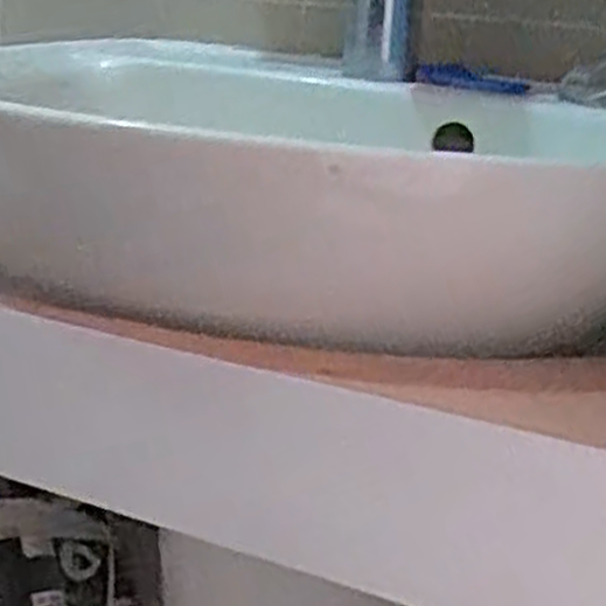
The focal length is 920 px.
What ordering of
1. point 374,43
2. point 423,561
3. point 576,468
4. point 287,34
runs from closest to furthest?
1. point 576,468
2. point 423,561
3. point 374,43
4. point 287,34

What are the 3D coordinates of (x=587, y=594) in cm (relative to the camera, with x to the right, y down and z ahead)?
(8.7, 9.0, 28.1)

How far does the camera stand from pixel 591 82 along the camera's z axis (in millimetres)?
549

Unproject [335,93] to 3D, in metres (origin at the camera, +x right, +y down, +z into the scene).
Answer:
(0.021, -0.134, 0.582)

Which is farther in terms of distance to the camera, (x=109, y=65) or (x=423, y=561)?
(x=109, y=65)

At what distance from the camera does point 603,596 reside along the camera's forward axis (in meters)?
0.279

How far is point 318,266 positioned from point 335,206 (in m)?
0.030

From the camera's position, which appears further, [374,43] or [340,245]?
[374,43]

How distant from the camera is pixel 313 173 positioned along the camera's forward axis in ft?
0.983

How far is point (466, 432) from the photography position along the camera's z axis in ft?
0.932

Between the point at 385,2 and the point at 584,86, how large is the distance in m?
0.139

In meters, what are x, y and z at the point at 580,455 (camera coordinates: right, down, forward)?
(0.083, 0.046, 0.270)

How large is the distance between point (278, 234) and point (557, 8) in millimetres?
379

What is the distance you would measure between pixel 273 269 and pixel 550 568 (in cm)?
13.8

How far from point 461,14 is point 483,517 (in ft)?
1.344

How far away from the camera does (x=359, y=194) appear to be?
1.016 ft

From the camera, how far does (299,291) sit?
1.120ft

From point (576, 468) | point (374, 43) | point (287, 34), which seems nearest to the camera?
point (576, 468)

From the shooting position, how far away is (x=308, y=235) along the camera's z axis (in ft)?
1.058

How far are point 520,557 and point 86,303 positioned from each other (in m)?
0.190

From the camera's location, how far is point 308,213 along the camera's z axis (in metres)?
0.313

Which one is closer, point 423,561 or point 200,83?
point 423,561

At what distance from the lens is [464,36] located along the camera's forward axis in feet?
2.012
